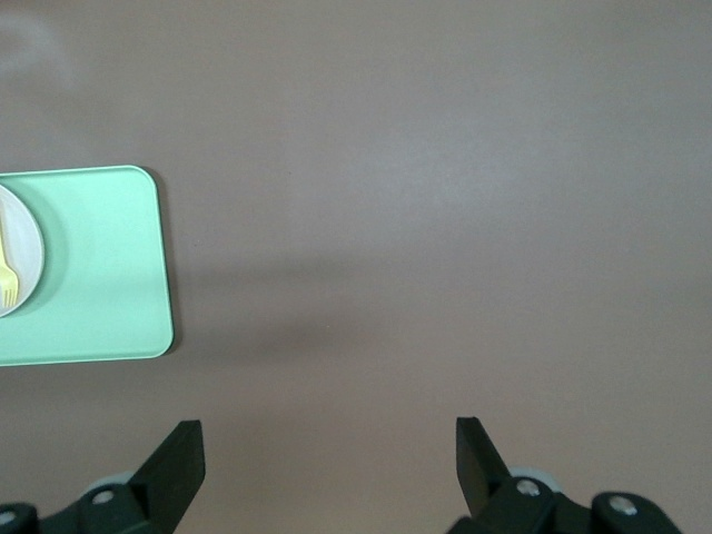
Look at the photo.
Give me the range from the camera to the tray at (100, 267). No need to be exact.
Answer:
Depth: 59 centimetres.
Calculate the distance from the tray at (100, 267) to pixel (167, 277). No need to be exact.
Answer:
Estimated: 9 centimetres.
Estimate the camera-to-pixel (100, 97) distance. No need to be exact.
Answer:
The depth is 57 centimetres.
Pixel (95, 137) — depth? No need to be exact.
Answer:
That's 57 centimetres.
